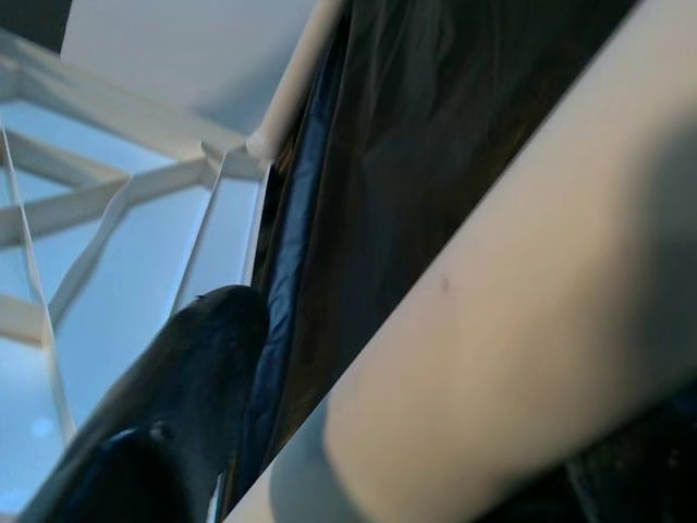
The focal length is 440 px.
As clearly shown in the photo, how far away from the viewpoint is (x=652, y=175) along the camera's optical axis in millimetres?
44

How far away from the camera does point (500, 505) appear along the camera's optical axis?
6.1 cm

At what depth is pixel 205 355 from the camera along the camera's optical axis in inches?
2.78

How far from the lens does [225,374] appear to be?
74 millimetres

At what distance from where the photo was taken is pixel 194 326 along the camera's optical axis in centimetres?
7.4

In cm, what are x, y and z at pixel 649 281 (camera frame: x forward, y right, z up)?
(4.6, 3.2, -0.3)

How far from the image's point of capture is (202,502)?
6.8cm

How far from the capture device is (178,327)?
7.4 centimetres

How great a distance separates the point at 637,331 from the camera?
0.048 meters

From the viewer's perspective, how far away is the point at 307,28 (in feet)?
2.075
